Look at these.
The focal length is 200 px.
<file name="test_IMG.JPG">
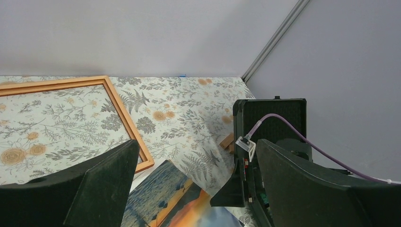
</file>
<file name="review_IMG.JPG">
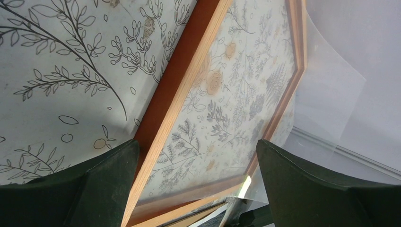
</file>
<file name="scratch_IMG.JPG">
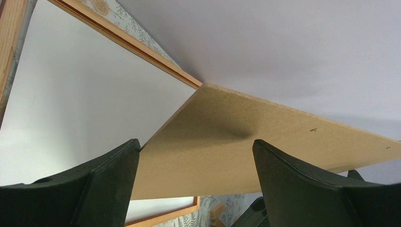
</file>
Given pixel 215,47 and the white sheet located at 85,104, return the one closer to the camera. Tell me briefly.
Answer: The white sheet located at 85,104.
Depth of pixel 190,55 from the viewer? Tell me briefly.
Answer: 47.2 cm from the camera.
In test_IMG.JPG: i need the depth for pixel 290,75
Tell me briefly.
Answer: It's roughly 88.1 cm from the lens.
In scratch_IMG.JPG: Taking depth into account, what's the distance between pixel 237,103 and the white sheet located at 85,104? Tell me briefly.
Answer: 27.3 cm or so.
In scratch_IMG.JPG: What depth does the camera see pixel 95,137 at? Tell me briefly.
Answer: That's 31.3 cm.
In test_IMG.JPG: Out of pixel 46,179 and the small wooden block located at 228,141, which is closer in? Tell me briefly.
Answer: Pixel 46,179 is closest.
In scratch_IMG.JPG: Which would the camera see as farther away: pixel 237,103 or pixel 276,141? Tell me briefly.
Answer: That's pixel 276,141.
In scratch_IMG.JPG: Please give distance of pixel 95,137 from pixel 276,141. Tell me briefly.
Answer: Around 27.0 cm.
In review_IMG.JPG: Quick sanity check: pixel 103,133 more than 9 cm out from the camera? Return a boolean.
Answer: True
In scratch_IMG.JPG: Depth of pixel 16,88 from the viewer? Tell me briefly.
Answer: Depth: 23.4 cm.
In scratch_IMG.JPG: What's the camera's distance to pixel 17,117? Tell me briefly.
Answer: Roughly 23.4 cm from the viewpoint.
